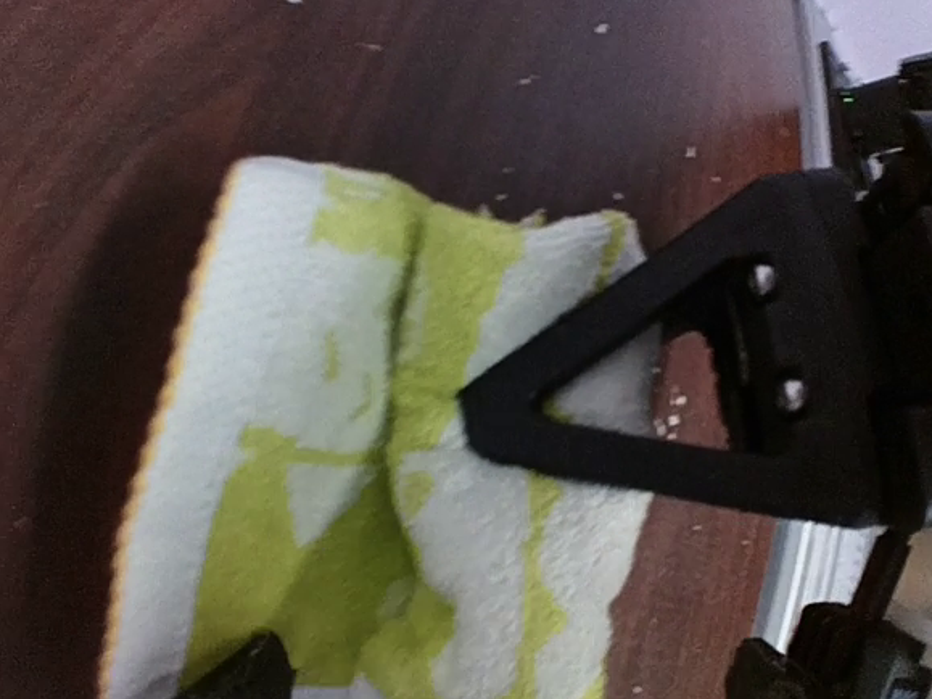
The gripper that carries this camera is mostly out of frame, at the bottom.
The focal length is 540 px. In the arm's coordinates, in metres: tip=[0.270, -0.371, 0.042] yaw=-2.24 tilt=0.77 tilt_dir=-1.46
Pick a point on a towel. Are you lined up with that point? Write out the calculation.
Towel: at (316, 504)
Going straight down, the gripper lands at: (508, 677)
Gap right in the image ~ -0.032 m
Gap up in the image ~ 0.034 m
Image right, in the arm's axes = (cos(yaw), sin(yaw)) = (cos(-2.24), sin(-2.24)) = (-0.620, -0.784)
Image up, in the arm's axes = (-sin(yaw), cos(yaw)) = (0.784, -0.620)
Move = gap right * image right + gap up * image up = -0.032 * (-0.620, -0.784) + 0.034 * (0.784, -0.620) = (0.046, 0.004) m
Target = tip + move = (0.270, -0.371) + (0.046, 0.004) = (0.316, -0.367) m
Length of the move = sqrt(0.046**2 + 0.004**2) = 0.046 m
Lined up (within 0.02 m)? 0.046 >= 0.02, so no
